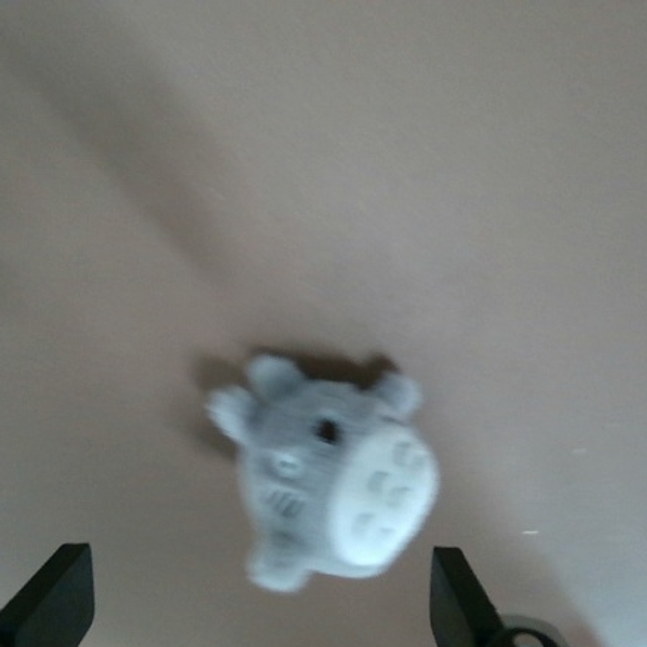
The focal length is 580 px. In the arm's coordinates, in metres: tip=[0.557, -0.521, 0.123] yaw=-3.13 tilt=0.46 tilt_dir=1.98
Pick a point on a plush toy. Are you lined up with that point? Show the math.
Plush toy: at (338, 467)
Going straight down, the gripper lands at: (223, 366)
Error right in the image ≈ 0.037 m
Error up in the image ≈ -0.010 m
Image right, in the arm's axes = (cos(yaw), sin(yaw)) = (cos(-3.13), sin(-3.13)) = (-1.000, -0.012)
Image up, in the arm's axes = (-sin(yaw), cos(yaw)) = (0.012, -1.000)
Move = error right × image right + error up × image up = 0.037 × (-1.000, -0.012) + (-0.010) × (0.012, -1.000) = (-0.037, 0.010) m
New position = tip + move = (0.557, -0.521) + (-0.037, 0.010) = (0.520, -0.511) m
Distance to move = √((-0.037)² + 0.010²) = 0.038 m
Lined up (within 0.02 m)? 0.038 ≥ 0.02, so no
